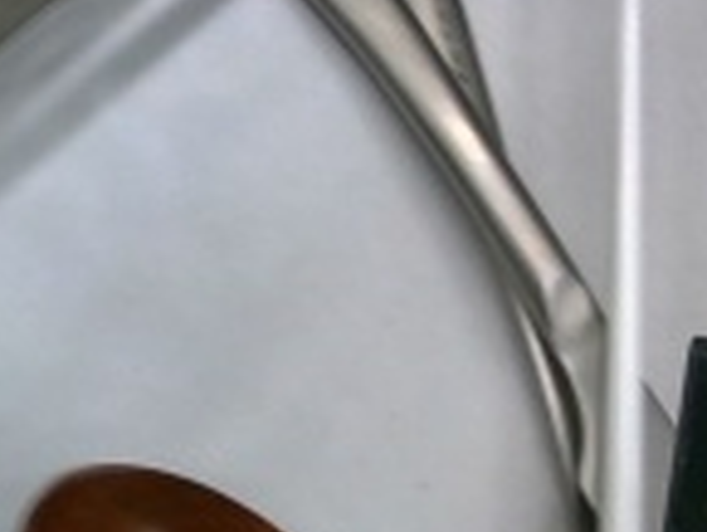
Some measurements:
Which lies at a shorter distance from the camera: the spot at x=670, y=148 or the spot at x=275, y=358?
the spot at x=275, y=358
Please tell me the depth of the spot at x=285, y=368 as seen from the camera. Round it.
about 20 centimetres
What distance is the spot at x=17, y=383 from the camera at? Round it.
about 18 centimetres
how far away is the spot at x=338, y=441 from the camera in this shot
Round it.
about 19 centimetres
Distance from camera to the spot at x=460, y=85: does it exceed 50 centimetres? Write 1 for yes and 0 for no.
0
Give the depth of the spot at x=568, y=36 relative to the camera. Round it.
about 24 centimetres
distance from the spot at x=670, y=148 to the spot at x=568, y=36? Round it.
about 3 centimetres
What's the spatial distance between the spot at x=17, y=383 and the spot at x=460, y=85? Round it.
about 10 centimetres
